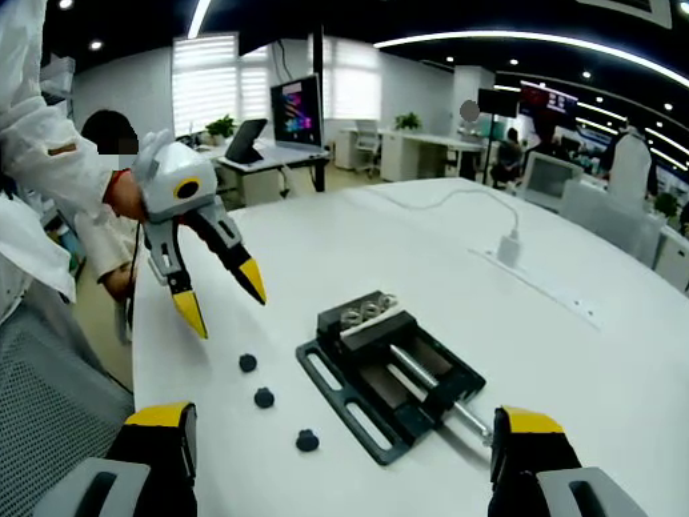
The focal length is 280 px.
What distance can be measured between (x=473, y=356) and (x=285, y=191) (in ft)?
3.400

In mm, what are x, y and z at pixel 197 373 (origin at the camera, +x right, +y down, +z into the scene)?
(-150, 117, 245)

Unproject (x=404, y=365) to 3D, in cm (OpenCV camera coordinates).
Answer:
(5.3, 9.3, 23.1)

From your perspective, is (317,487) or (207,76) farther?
(207,76)

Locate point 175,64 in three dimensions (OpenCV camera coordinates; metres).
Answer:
(-2.378, -2.853, 2.823)

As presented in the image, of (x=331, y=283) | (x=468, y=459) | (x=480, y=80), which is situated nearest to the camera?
(x=468, y=459)

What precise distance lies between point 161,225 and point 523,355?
1.392 ft

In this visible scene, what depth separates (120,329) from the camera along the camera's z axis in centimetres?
73.8

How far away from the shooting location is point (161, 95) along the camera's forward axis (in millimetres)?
2936

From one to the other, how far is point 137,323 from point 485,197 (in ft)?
3.240

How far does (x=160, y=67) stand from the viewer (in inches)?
106.99

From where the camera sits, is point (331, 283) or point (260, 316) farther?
point (331, 283)

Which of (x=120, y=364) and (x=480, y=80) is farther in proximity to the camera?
(x=480, y=80)

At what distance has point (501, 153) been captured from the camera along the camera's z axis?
3.310 metres

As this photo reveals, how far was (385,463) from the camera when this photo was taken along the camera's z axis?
0.570ft

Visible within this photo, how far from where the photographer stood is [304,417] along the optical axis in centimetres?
21.5

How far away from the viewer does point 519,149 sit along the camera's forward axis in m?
3.136

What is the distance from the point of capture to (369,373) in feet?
0.757

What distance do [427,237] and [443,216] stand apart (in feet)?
0.511

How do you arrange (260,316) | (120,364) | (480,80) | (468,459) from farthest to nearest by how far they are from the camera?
(480,80), (120,364), (260,316), (468,459)

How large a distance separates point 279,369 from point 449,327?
0.672ft

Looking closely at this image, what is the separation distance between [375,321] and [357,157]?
4270mm

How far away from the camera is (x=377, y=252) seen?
0.486m
